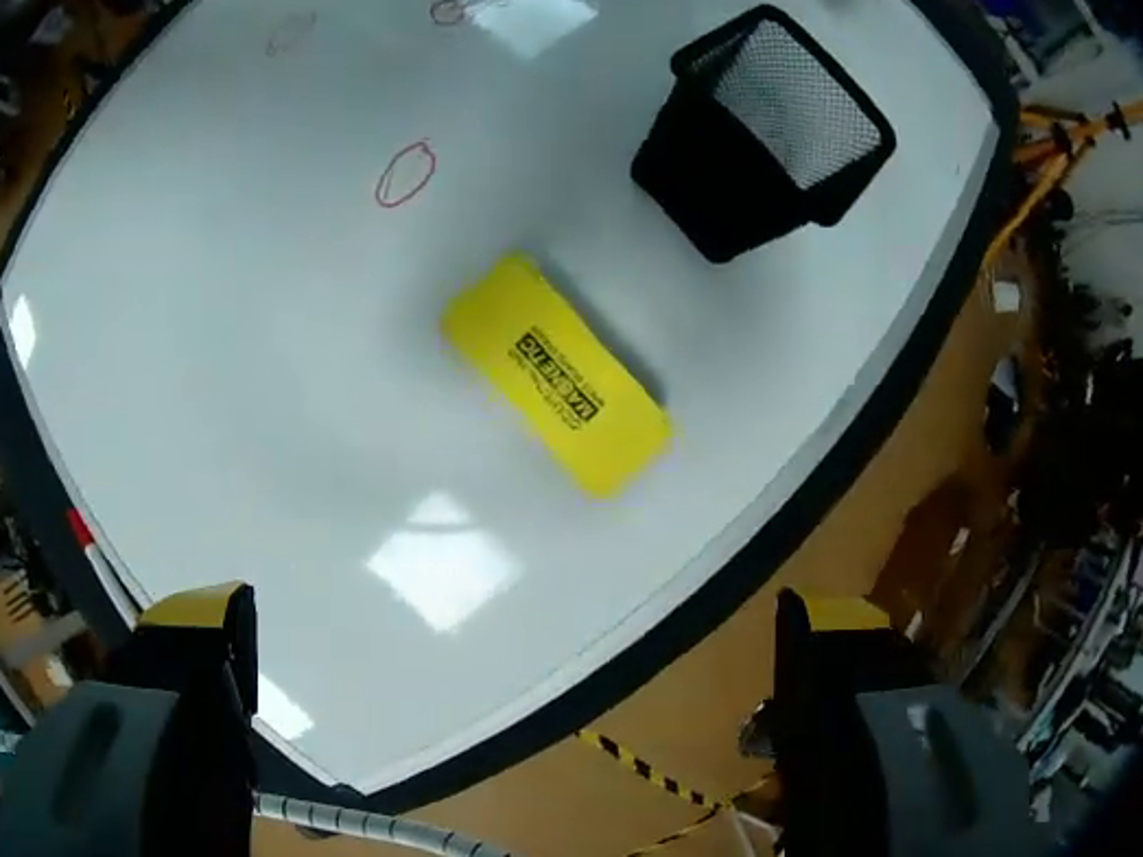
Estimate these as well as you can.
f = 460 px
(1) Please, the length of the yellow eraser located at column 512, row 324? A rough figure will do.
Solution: 109 mm
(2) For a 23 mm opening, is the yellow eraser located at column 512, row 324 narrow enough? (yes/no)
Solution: No
